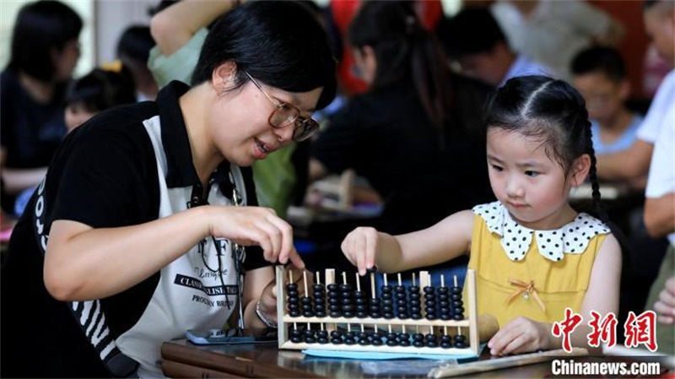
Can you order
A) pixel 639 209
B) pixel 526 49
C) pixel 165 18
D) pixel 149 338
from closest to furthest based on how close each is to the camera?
pixel 149 338, pixel 165 18, pixel 639 209, pixel 526 49

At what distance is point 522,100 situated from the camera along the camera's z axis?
7.70 feet

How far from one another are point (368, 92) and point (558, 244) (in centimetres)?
195

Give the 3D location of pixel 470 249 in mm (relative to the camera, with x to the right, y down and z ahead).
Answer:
(313, 141, 2471)

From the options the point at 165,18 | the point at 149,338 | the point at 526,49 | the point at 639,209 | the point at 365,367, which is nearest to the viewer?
the point at 365,367

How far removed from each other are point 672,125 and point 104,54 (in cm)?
386

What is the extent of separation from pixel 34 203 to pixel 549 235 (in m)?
1.17

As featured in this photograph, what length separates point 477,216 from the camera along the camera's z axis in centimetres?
245

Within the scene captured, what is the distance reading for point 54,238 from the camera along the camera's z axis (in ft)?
6.65

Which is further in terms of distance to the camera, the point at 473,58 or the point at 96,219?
the point at 473,58

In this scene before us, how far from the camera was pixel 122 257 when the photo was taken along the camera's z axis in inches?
77.5

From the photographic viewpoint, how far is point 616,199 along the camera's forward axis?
4.69 metres

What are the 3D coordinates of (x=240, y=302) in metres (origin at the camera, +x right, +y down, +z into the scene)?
(-0.22, 0.26, 2.40)

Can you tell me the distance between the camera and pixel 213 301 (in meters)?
2.34

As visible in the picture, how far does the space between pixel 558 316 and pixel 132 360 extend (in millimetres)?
944

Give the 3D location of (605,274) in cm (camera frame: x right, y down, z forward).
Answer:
(59, 19, 230)

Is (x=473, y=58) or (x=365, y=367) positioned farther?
(x=473, y=58)

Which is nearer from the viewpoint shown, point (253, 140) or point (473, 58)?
point (253, 140)

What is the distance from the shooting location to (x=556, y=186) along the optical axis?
2307 millimetres

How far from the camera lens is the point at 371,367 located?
6.27 ft

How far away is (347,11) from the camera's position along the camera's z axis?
19.8 feet

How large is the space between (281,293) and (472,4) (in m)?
5.65

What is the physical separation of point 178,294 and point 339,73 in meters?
4.48
